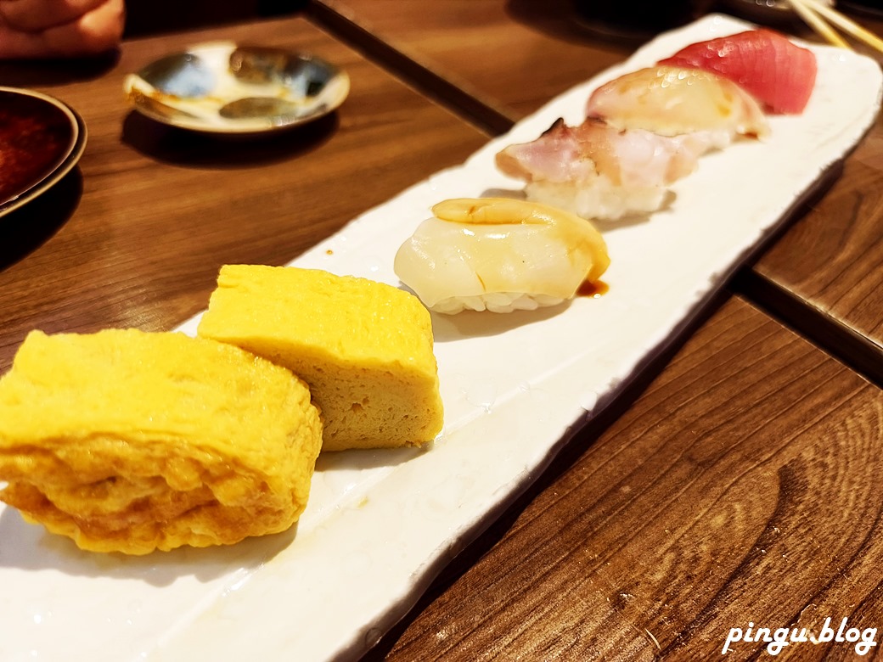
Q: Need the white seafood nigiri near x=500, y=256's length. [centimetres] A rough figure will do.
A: About 7 centimeters.
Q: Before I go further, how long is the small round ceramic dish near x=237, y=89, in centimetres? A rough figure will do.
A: About 10 centimeters.
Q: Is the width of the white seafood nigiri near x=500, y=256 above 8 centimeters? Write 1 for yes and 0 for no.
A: 0
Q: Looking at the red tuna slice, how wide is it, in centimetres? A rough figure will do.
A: About 3 centimeters.
